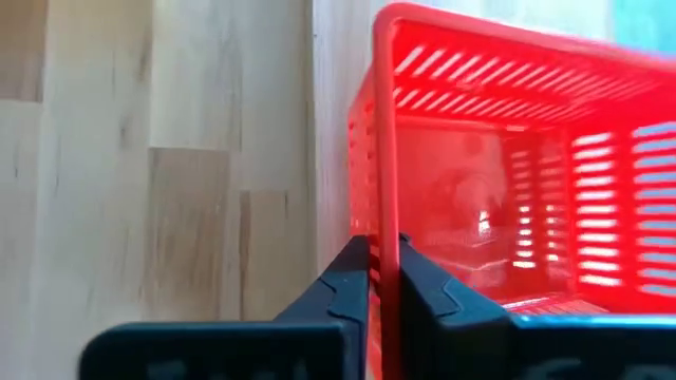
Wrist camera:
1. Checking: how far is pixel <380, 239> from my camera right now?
0.084 metres.
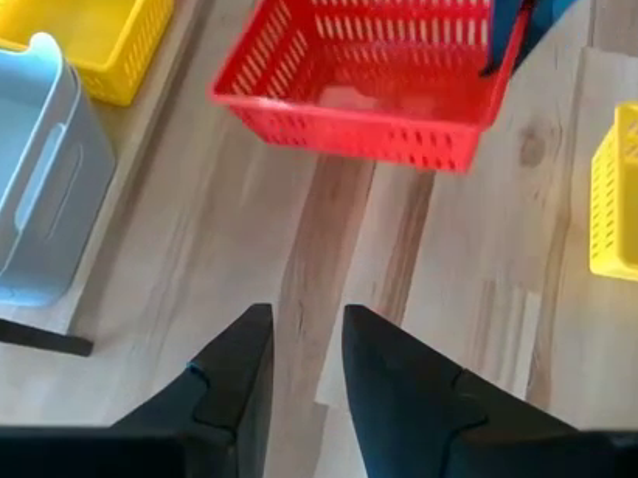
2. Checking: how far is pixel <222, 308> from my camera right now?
0.345 metres.
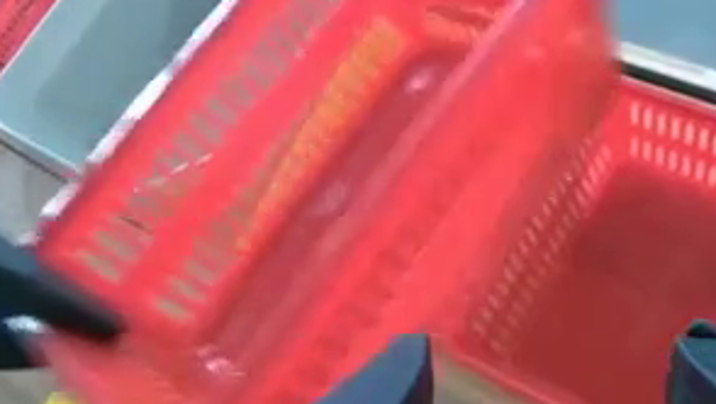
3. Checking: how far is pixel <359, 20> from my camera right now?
0.310 metres.
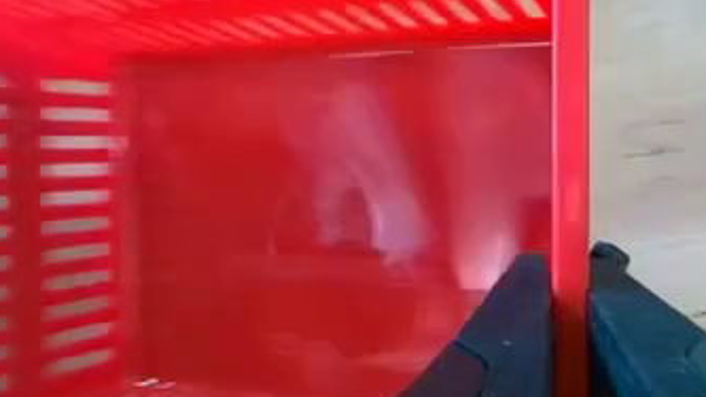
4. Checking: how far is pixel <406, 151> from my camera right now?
0.171 metres.
